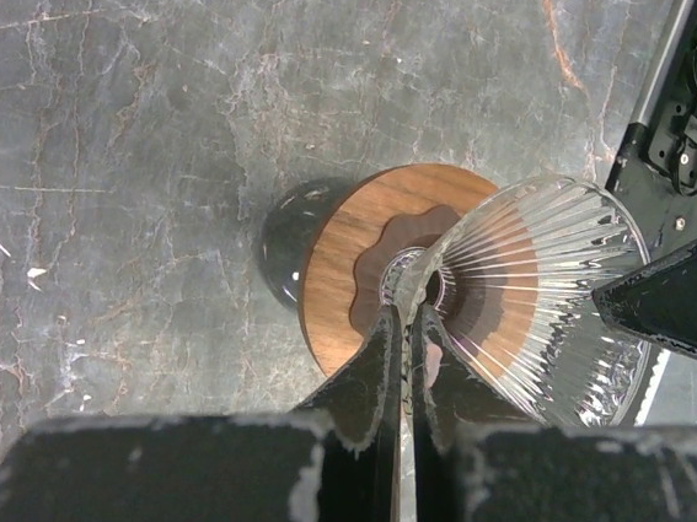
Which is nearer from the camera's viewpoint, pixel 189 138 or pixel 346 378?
pixel 346 378

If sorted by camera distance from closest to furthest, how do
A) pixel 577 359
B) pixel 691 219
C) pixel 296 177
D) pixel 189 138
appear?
pixel 577 359, pixel 189 138, pixel 296 177, pixel 691 219

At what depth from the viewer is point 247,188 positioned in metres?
0.317

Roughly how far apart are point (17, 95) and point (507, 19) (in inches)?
11.48

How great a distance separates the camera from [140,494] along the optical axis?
33 mm

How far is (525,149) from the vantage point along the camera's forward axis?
36.9cm

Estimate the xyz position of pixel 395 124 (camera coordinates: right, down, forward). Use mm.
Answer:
(30, -87, 338)

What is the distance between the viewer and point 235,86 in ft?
1.007

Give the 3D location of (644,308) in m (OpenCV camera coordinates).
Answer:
(0.092, 0.015, 0.155)

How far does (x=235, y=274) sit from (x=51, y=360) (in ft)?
0.336

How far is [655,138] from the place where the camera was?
0.397m

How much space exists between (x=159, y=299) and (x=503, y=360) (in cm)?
19.9

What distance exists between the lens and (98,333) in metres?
0.305

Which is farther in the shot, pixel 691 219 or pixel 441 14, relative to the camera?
pixel 691 219

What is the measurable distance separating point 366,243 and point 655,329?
99 millimetres

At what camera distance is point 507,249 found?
189mm

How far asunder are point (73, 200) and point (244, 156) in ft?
0.293

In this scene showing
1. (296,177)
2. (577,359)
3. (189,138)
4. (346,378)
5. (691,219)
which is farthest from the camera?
(691,219)

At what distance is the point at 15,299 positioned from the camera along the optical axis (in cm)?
29.2

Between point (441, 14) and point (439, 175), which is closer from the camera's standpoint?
point (439, 175)

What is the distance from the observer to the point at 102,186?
295mm

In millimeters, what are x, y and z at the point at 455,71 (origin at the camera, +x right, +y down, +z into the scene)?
(71, -126, 345)
